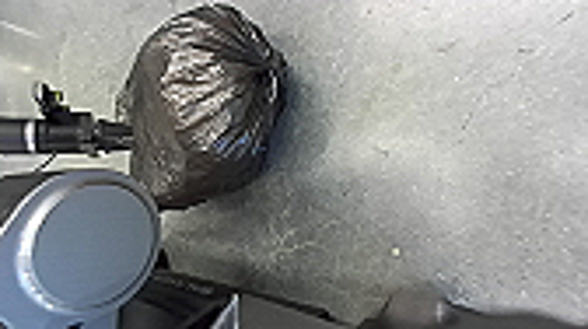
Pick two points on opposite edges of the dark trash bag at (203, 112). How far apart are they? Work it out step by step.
True size ≈ 23.0 cm
Edges: (142, 51), (261, 170)
Apparent size = sqrt((261 - 142)^2 + (170 - 51)^2) = 168 px
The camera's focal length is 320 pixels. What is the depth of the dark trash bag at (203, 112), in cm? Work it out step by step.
Distance from the camera = focal length * true size / apparent size = 320 * 23.0 / 168 = 43.8 cm
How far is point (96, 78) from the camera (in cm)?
89.6
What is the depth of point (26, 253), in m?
0.230
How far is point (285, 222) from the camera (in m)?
0.525
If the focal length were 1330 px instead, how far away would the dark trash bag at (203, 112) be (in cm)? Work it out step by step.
Distance from the camera = focal length * true size / apparent size = 1330 * 23.0 / 168 = 182.1 cm
